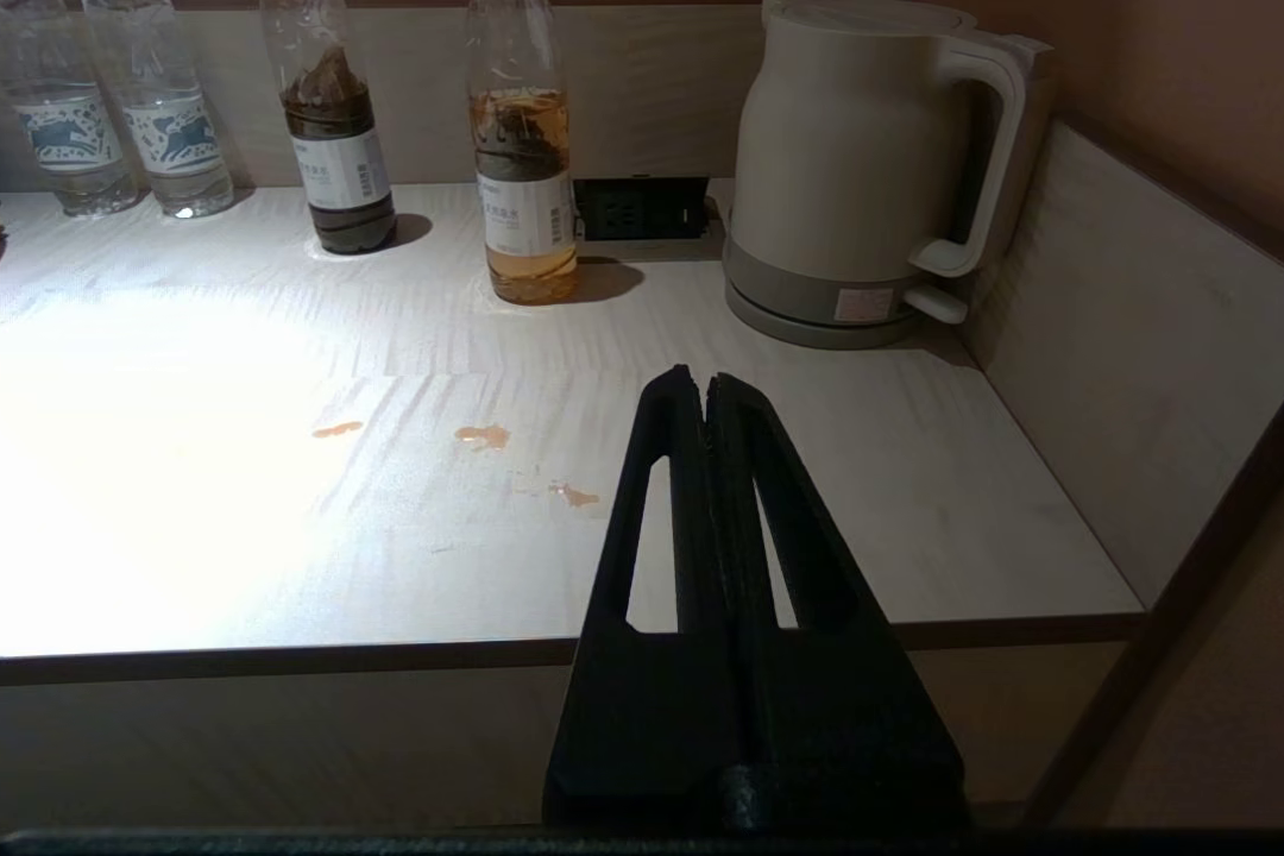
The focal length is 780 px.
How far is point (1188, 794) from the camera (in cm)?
33.9
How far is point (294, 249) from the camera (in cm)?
60.7
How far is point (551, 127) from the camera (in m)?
0.471
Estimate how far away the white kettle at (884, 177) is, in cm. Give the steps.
Physical size ≈ 16.5 cm
Edge pixels: (738, 147), (1019, 206)
Size in the image = √((1019 - 738)² + (206 - 147)²) = 287 px
Distance from the camera = focal length · physical size / size in the image = 780 · 16.5 / 287 = 44.8 cm
